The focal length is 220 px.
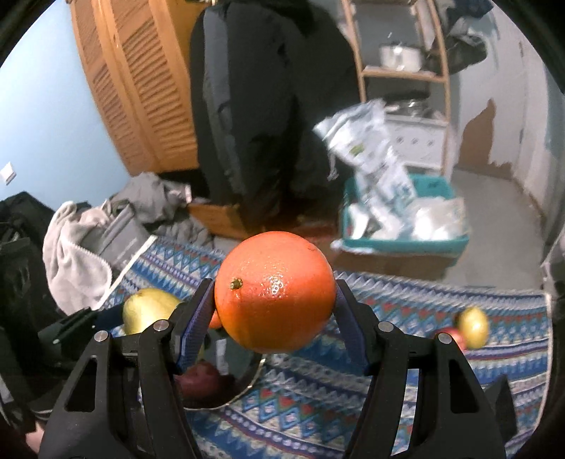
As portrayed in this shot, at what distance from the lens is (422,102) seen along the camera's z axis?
0.53 metres

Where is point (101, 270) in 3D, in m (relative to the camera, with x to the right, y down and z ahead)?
(-0.522, 0.128, 0.500)

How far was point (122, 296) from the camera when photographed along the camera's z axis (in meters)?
0.49

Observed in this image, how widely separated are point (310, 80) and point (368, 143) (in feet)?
0.73

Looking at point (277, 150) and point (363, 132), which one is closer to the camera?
point (363, 132)

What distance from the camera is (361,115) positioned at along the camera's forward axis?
468 mm

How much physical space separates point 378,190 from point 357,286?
261 mm

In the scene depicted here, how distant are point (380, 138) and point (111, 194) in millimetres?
1359

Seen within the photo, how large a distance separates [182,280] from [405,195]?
24.99 inches

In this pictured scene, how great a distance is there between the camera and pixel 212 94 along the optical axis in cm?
50.2

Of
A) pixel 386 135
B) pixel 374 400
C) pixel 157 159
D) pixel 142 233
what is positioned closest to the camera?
pixel 374 400

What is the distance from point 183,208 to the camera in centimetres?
105.1

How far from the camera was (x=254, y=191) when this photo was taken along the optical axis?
0.62 meters

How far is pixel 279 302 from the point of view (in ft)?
0.29

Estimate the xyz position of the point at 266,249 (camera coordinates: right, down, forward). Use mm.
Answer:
(-3, 10, 102)

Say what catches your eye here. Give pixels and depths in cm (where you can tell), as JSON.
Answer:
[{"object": "yellow fruit", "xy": [473, 327]}, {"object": "loose red apple", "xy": [459, 338]}, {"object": "dark coat", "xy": [265, 106], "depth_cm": 47.5}, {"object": "pear", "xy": [148, 311], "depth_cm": 14.3}, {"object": "wooden shelf rack", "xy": [403, 71], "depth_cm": 44.8}]

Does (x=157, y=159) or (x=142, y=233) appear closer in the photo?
(x=142, y=233)

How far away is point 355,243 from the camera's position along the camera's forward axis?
0.49 metres
